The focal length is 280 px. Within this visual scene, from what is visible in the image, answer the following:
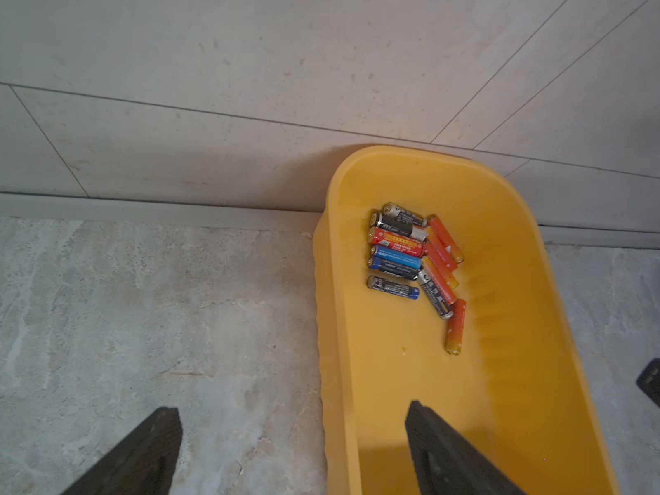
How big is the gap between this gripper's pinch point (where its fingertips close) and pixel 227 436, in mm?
100

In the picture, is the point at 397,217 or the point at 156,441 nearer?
the point at 156,441

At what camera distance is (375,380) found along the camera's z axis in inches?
7.94

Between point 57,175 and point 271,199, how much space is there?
0.479 ft

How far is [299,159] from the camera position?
0.20 meters

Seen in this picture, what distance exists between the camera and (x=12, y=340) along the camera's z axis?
0.14 metres

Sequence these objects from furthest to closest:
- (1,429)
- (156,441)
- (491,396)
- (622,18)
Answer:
1. (491,396)
2. (622,18)
3. (1,429)
4. (156,441)

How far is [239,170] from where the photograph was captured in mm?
198

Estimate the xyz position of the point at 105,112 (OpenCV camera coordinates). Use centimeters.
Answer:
(-12.6, -7.1, 14.4)

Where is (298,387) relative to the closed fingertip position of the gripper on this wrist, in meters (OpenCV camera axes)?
(-0.011, 0.034, 0.089)

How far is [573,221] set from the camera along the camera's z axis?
0.34 metres

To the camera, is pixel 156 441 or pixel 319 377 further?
pixel 319 377

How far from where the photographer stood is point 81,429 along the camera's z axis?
0.14 metres

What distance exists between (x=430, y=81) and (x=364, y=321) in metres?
0.15

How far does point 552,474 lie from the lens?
20.6 centimetres

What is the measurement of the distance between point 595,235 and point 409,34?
0.33 meters

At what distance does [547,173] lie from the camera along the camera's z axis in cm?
26.3

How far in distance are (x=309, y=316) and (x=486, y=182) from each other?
0.576 feet

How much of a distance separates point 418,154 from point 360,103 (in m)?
0.06

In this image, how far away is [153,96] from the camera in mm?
141

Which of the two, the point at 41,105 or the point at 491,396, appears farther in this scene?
the point at 491,396

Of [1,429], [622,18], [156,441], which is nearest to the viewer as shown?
[156,441]

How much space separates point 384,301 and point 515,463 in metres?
0.14

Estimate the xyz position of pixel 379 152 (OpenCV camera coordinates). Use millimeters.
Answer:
(33, -62, 201)

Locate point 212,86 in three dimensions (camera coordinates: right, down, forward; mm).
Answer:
(-63, -80, 143)

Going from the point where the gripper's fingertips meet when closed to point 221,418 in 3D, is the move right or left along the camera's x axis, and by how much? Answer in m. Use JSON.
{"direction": "left", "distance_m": 0.056}

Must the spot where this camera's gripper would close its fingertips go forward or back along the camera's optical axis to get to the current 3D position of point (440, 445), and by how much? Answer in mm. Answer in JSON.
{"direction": "back", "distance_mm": 18}
